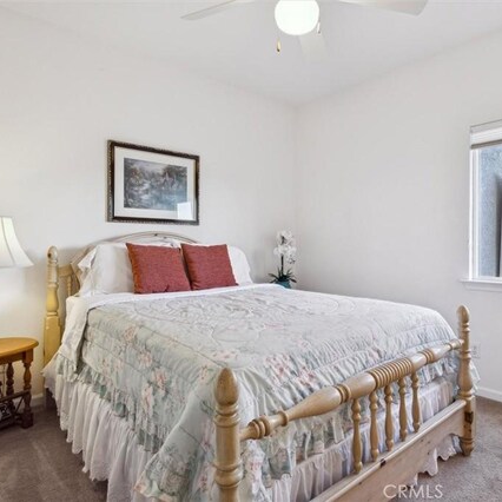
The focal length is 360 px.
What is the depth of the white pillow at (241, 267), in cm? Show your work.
Edges: (235, 246), (245, 285)
Real size ≈ 35.6 cm
Apparent size = √((245 - 235)² + (285 - 246)²) = 40 px
Depth = focal length × real size / apparent size = 360 × 35.6 / 40 = 320.4 cm
